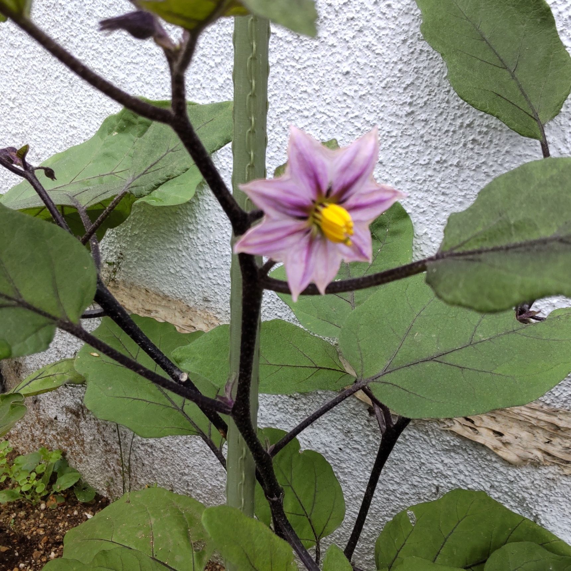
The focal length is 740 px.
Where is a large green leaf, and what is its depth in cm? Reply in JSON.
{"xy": [276, 360], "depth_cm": 36.4}
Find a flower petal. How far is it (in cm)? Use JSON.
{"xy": [273, 237], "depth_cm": 21.5}
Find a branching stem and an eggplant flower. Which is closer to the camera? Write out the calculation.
Branching stem: at (374, 480), depth ~ 38.1 cm
Eggplant flower: at (318, 209), depth ~ 22.0 cm
Comparison: 22.0 < 38.1
Answer: eggplant flower
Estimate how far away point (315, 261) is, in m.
0.222
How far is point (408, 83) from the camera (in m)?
0.408
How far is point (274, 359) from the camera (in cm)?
36.4
